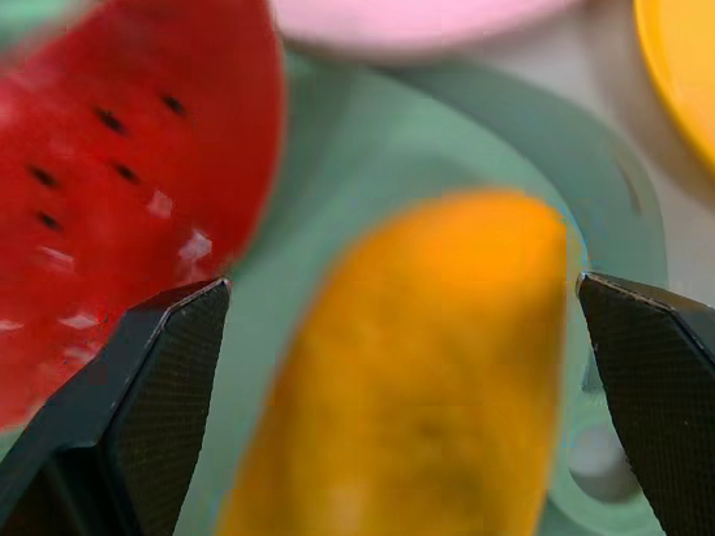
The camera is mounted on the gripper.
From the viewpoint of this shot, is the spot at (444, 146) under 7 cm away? No
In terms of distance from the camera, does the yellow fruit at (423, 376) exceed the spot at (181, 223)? No
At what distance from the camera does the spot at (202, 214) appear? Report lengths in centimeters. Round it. 14 cm
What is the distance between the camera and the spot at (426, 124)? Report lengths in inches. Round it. 7 in
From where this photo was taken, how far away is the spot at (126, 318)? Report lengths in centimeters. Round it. 7 cm
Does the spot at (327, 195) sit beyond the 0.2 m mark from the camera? No
